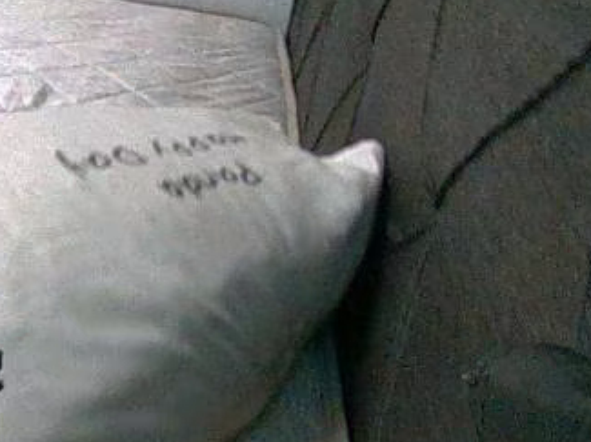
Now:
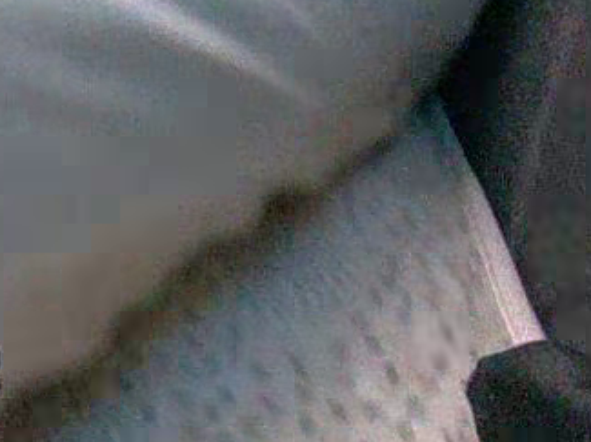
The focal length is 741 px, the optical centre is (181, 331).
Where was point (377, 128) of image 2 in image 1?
[252, 410]
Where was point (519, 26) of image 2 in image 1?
[371, 317]
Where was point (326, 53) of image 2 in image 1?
[178, 426]
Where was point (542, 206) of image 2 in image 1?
out of view
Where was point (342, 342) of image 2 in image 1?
out of view
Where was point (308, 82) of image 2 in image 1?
out of view
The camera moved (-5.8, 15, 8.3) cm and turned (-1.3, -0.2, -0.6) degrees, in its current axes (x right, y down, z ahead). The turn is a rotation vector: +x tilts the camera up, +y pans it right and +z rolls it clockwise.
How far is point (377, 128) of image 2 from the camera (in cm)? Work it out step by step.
Same point in image 1: (252, 410)
Lens distortion: small
Corrected for the turn = (252, 410) rotated by (1.3, 0.2, 0.6) degrees = (254, 394)
Parallax in y = 394 − 128 = 266 px
Pixels from centre = 394 − 331 = 63 px
Depth = (focal length × move down − pixels from centre × move ahead) ÷ parallax = (741 × 15 − 63 × 8.3) ÷ 266 = (11115 − 522.9) ÷ 266 = 10592.1 ÷ 266 = 39.8 cm
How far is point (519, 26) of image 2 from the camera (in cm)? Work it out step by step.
Same point in image 1: (371, 317)
Lens distortion: small
Corrected for the turn = (371, 317) rotated by (1.3, 0.2, 0.6) degrees = (374, 302)
Parallax in y = 302 − 26 = 276 px
Pixels from centre = 302 − 331 = -29 px
Depth = (focal length × move down − pixels from centre × move ahead) ÷ parallax = (741 × 15 − (-29) × 8.3) ÷ 276 = (11115 − (-240.7)) ÷ 276 = 11355.7 ÷ 276 = 41.1 cm
